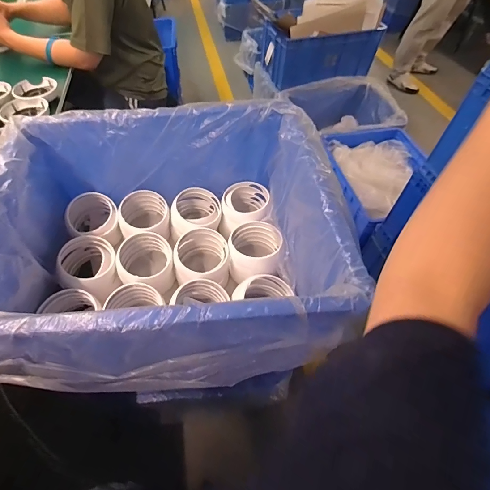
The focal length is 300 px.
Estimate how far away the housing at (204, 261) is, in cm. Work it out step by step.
Opposite edges: (202, 228), (201, 279)
Real size ≈ 11.1 cm
Size in pixels = √((202 − 201)² + (279 − 228)²) = 51 px
Distance from the camera = focal length × real size / size in pixels = 300 × 11.1 / 51 = 65.3 cm
